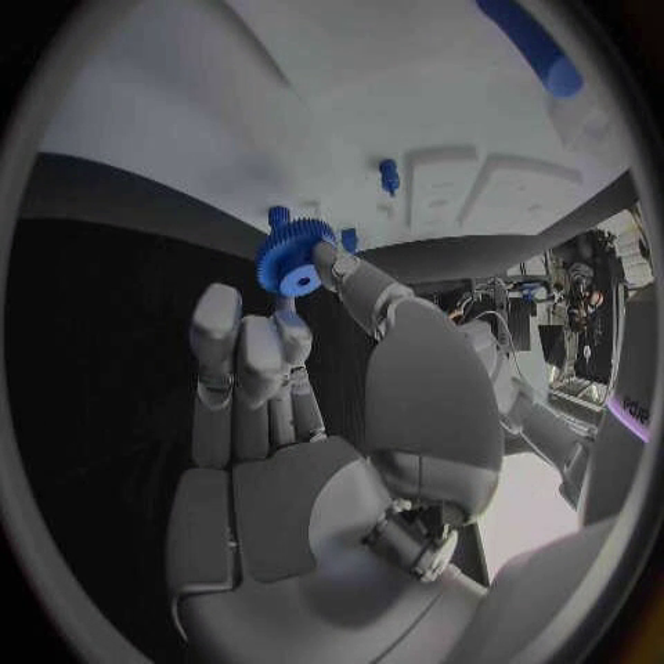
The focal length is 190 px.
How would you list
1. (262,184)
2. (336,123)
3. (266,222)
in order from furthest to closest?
(266,222) → (262,184) → (336,123)

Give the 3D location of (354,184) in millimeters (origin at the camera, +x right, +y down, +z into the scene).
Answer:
(25, -102, 142)

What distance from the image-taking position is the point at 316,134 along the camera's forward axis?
3.63 inches

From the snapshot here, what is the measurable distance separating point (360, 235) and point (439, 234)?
4.64 inches

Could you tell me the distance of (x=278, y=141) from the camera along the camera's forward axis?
94 millimetres

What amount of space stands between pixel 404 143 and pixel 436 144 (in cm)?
2.3

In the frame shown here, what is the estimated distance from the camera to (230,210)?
0.154 meters

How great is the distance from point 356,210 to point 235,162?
0.126 meters

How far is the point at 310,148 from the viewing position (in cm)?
10.3

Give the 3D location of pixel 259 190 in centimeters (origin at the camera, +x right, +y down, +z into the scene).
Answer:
(-5.7, -9.7, 13.7)

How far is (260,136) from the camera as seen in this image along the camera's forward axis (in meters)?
0.087

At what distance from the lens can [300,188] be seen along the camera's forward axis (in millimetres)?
144

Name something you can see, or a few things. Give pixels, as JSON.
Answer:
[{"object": "gear", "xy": [292, 267]}]

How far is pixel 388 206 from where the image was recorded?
17.5 centimetres

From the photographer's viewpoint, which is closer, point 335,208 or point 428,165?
point 428,165

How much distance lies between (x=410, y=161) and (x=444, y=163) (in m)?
0.026

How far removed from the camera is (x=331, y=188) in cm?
14.7

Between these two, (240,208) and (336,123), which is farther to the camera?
(240,208)
